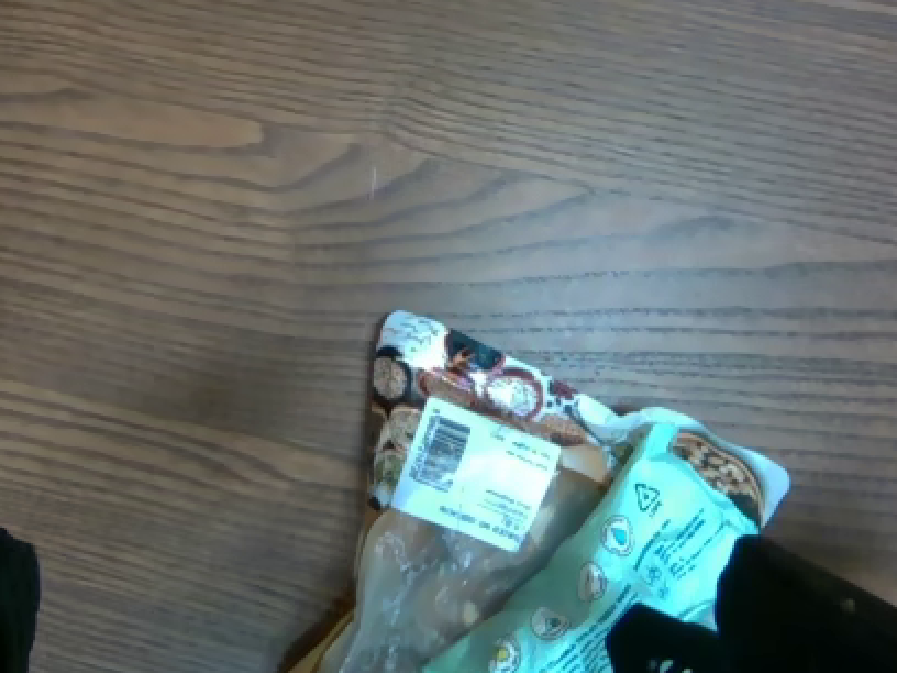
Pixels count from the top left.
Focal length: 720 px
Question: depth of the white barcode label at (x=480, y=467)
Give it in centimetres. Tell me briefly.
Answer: Approximately 24.0 cm.

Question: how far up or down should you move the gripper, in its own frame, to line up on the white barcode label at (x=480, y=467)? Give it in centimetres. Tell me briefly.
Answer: Shift 7.9 cm down.

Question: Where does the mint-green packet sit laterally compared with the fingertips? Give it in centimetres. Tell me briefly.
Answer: Around 8.9 cm to the right.

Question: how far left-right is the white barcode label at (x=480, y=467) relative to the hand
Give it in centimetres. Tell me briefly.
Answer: 3.8 cm to the right, roughly.

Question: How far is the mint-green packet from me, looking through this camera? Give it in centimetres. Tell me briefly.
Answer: The depth is 22.8 cm.

